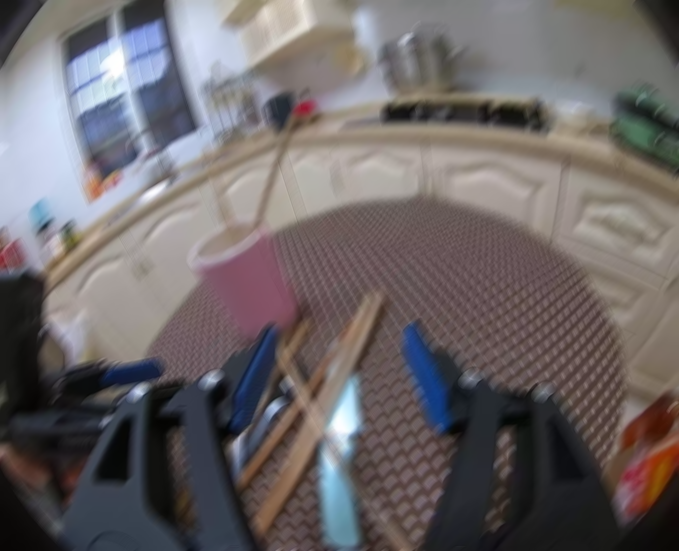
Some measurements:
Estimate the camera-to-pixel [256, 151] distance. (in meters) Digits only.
1.149
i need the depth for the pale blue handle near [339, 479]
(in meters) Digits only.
0.131
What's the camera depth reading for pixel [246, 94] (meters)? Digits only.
1.453
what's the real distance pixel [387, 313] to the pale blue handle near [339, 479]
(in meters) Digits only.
0.166
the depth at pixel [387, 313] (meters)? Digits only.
0.259
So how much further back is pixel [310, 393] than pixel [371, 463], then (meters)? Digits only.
0.054
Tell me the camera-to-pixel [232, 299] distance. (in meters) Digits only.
0.235
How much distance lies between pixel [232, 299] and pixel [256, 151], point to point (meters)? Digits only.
1.120
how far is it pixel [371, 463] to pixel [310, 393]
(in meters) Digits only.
0.078
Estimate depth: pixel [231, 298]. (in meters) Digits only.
0.235
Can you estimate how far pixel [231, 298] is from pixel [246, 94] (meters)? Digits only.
1.786
